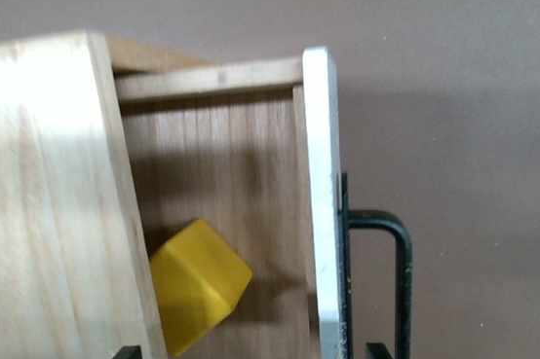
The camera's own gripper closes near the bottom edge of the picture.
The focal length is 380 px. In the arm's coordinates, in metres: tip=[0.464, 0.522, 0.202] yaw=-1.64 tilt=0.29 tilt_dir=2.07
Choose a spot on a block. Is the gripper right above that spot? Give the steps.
Block: at (197, 285)
Spot straight below the gripper: (281, 295)
Gap right in the picture ~ -0.032 m
Gap up in the picture ~ 0.020 m
Picture right, in the arm's axes = (cos(yaw), sin(yaw)) = (cos(-1.64), sin(-1.64)) = (-0.069, -0.998)
Picture up, in the arm's axes = (-sin(yaw), cos(yaw)) = (0.998, -0.069)
Move = gap right * picture right + gap up * picture up = -0.032 * (-0.069, -0.998) + 0.020 * (0.998, -0.069) = (0.022, 0.031) m
Goal = tip + move = (0.464, 0.522) + (0.022, 0.031) = (0.486, 0.553) m
Distance to move = sqrt(0.022**2 + 0.031**2) = 0.038 m
Lined up (within 0.02 m)? 0.038 >= 0.02, so no
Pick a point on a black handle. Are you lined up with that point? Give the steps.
Black handle: at (401, 270)
Spot straight below the gripper: (281, 295)
Gap right in the picture ~ 0.062 m
Gap up in the picture ~ 0.026 m
Picture right, in the arm's axes = (cos(yaw), sin(yaw)) = (cos(-1.64), sin(-1.64)) = (-0.069, -0.998)
Picture up, in the arm's axes = (-sin(yaw), cos(yaw)) = (0.998, -0.069)
Move = gap right * picture right + gap up * picture up = 0.062 * (-0.069, -0.998) + 0.026 * (0.998, -0.069) = (0.022, -0.064) m
Goal = tip + move = (0.464, 0.522) + (0.022, -0.064) = (0.486, 0.458) m
Distance to move = sqrt(0.022**2 + (-0.064)**2) = 0.068 m
Lined up (within 0.02 m)? 0.068 >= 0.02, so no
